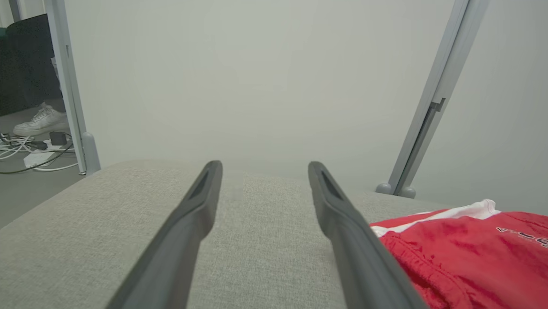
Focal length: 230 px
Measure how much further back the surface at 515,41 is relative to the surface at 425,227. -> roughly 0.225 m
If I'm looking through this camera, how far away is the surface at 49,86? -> roughly 1.304 m
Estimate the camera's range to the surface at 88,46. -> roughly 0.626 m
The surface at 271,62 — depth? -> roughly 0.581 m
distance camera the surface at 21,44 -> roughly 1.088 m
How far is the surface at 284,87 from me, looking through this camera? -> roughly 0.602 m
